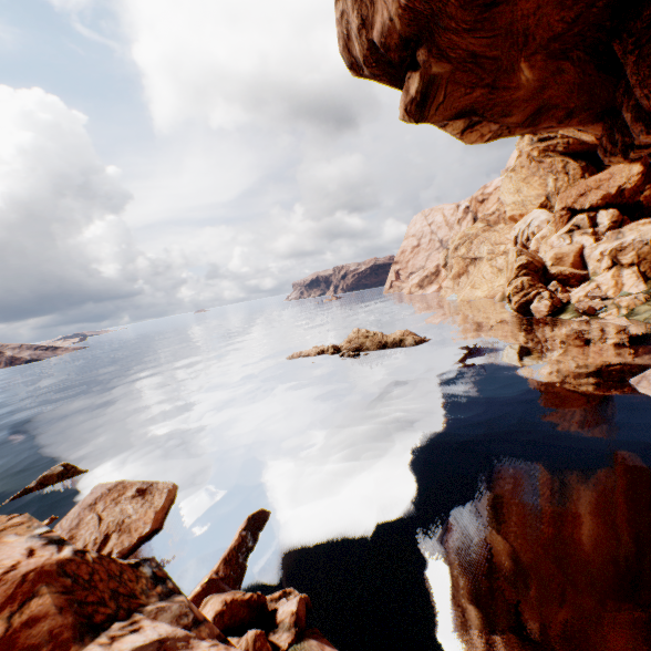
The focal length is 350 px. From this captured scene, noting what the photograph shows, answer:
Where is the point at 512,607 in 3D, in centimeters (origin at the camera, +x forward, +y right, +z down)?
(879, 475, 720)

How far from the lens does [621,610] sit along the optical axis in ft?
27.0

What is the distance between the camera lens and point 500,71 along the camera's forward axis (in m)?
18.2

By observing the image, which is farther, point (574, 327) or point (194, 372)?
point (194, 372)

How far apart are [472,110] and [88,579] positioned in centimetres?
2613

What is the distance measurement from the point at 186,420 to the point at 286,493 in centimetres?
1604

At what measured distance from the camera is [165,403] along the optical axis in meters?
34.7

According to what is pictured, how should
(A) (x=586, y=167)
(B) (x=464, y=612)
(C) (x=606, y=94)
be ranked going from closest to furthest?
(B) (x=464, y=612) → (C) (x=606, y=94) → (A) (x=586, y=167)

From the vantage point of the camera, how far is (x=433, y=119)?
868 inches

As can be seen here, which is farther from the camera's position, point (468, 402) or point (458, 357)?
point (458, 357)

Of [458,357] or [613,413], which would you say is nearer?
[613,413]

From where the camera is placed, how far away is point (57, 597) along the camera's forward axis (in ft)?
12.5

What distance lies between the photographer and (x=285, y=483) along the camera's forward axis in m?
16.5

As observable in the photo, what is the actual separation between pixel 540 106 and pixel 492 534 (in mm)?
22022

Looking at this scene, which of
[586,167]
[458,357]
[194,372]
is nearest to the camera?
[458,357]

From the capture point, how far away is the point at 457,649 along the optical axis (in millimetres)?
8052

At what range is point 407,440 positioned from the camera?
18385 millimetres

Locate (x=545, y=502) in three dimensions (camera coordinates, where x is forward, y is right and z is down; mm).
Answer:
(12221, 7700, 6223)

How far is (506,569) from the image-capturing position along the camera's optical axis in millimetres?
9864

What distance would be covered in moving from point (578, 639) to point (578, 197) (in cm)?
5273

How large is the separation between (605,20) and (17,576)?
26.1 metres

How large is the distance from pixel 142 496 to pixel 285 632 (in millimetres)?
8842

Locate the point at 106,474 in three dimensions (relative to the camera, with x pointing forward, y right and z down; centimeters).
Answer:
(2112, -1323, 906)
